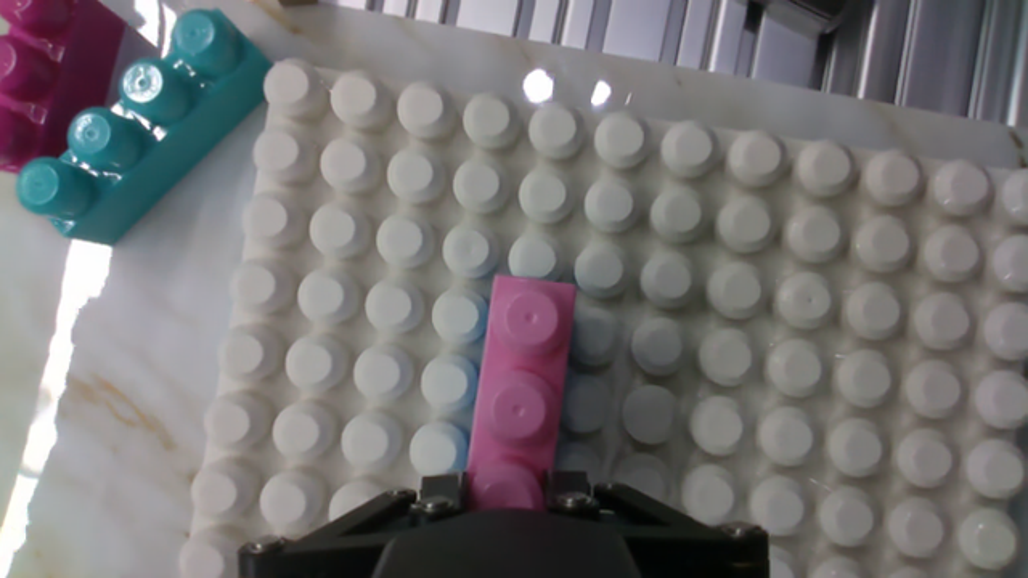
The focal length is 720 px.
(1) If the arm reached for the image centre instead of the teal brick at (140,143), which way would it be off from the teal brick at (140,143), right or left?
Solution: right
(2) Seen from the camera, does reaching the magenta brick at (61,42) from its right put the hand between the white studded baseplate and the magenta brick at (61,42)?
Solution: yes
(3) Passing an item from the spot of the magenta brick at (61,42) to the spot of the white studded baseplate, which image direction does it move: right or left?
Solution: right
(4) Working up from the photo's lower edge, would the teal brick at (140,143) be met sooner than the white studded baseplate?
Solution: no
